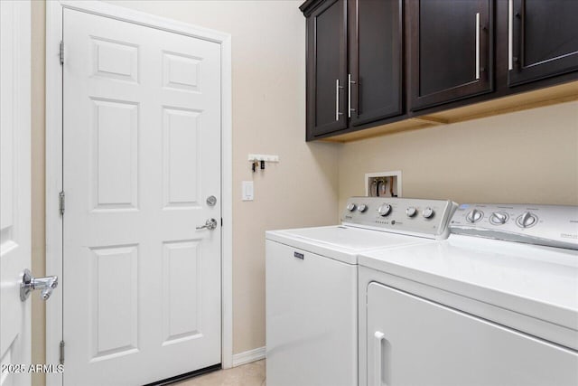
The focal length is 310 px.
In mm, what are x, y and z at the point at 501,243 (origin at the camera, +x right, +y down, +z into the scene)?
(795, 189, 1163)

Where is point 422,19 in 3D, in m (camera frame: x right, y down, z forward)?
(0.59, -0.77, 1.38)

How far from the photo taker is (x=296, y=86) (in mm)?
2225

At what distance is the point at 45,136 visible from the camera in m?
1.50

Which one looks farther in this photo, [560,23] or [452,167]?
[452,167]

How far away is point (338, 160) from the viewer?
241 cm

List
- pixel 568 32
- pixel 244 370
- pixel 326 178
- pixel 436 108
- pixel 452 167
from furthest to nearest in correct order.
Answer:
pixel 326 178 > pixel 244 370 > pixel 452 167 > pixel 436 108 > pixel 568 32

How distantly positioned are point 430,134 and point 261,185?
107 cm

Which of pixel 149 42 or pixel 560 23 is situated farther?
pixel 149 42

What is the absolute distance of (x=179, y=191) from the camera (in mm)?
1828

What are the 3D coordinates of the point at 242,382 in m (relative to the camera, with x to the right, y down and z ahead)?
(-0.27, 1.11, 1.82)

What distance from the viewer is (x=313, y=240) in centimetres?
138

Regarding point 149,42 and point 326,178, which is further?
point 326,178

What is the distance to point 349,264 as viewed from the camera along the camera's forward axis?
1110mm

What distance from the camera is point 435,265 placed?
3.05 ft

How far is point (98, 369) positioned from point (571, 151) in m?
2.40

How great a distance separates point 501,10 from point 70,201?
6.66ft

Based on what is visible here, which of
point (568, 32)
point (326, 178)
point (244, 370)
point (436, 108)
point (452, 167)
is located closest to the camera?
point (568, 32)

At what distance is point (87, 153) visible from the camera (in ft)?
5.25

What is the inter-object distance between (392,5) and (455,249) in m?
1.18

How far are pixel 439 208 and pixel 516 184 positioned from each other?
13.1 inches

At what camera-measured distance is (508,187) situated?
1394 millimetres

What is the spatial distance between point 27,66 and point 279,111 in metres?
1.55
